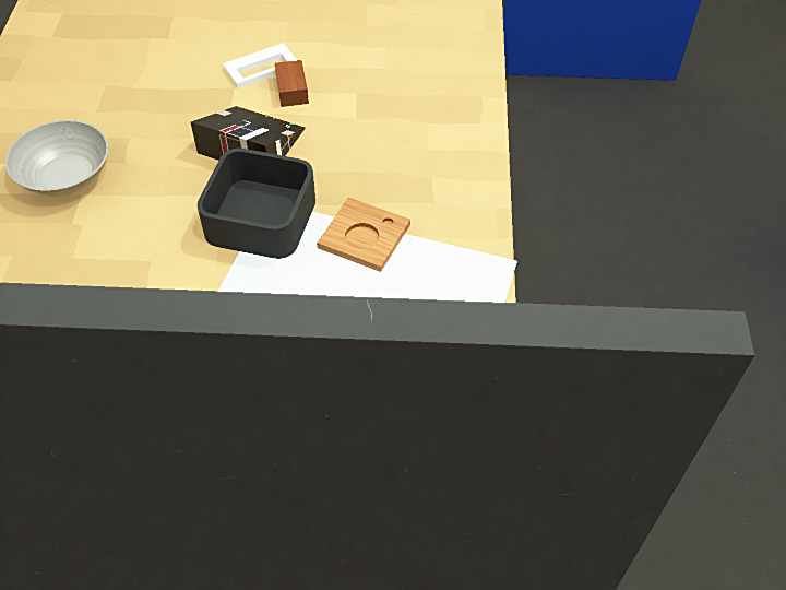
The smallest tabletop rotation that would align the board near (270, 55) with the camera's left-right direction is 30 degrees.
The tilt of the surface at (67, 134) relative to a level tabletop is 56 degrees.
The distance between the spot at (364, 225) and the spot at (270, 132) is 0.190 metres.
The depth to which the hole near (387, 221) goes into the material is 0.005 metres.
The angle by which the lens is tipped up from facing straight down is 37 degrees.
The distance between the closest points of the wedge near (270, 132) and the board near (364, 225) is 0.113 metres.
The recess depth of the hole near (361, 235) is 0.007 metres.
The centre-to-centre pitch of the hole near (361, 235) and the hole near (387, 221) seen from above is 0.039 metres.
